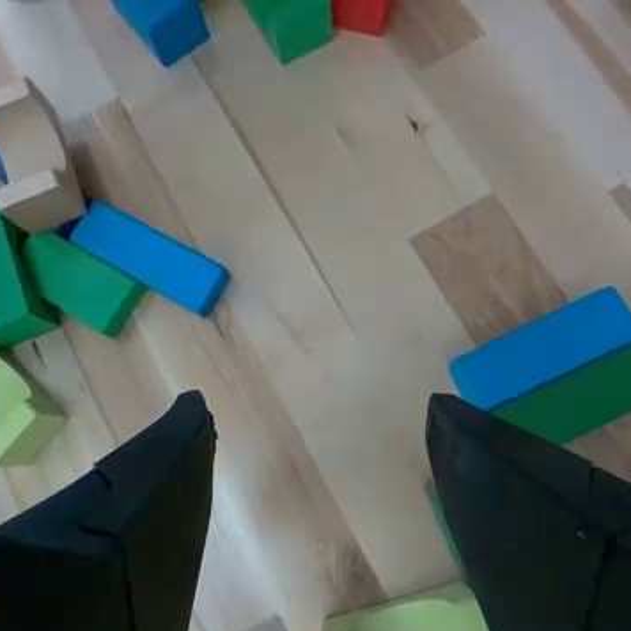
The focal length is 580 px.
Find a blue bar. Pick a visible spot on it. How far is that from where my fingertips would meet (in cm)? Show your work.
Where the fingertips would meet: pixel (321, 426), depth ≈ 11.0 cm
Blue bar: pixel (545, 346), depth ≈ 23.8 cm
Forward = object depth − fingertip depth = 23.8 − 11.0 = 12.8 cm
Right of the fingertips ≈ 10.5 cm
Down from the fingertips ≈ -1.0 cm
Distance = √(forward² + right² + down²) = √(12.8² + 10.5² + (-1.0)²) = 16.6 cm
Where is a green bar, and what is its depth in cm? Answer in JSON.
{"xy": [591, 394], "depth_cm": 23.3}
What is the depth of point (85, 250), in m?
0.28
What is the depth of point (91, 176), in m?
0.30
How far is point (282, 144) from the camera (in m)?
0.29
